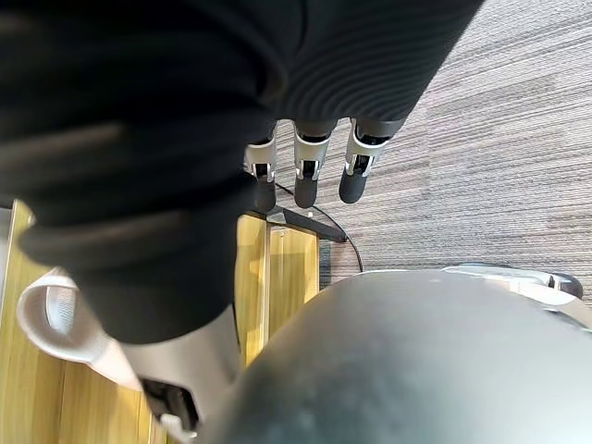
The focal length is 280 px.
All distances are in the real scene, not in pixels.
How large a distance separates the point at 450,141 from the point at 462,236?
0.180 m

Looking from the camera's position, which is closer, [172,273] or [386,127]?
[172,273]

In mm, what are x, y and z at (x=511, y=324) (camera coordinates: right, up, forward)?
(65, -26, 80)

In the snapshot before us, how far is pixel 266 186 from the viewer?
0.152m

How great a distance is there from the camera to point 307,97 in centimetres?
7.0

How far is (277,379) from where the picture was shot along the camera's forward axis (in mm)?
64

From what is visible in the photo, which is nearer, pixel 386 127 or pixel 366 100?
pixel 366 100

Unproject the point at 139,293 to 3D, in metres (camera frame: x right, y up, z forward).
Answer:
(-0.027, -0.011, 0.049)

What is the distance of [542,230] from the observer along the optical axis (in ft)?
1.414

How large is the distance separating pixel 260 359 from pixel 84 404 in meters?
0.395

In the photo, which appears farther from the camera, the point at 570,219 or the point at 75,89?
the point at 570,219

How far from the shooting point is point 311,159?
142 mm

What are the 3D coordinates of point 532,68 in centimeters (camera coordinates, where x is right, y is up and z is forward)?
(41.4, 28.3, 46.0)

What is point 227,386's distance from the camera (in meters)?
0.064

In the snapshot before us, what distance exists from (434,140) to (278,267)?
1.276 feet

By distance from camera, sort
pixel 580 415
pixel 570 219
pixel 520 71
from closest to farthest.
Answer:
pixel 580 415 < pixel 570 219 < pixel 520 71

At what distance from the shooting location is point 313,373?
6.3 cm

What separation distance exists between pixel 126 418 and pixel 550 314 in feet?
1.196

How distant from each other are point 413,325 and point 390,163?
21.94 inches

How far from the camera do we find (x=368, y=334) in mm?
75

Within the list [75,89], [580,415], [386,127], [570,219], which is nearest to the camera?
[75,89]

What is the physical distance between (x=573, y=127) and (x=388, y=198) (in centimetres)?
29.8

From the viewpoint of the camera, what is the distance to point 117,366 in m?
0.266
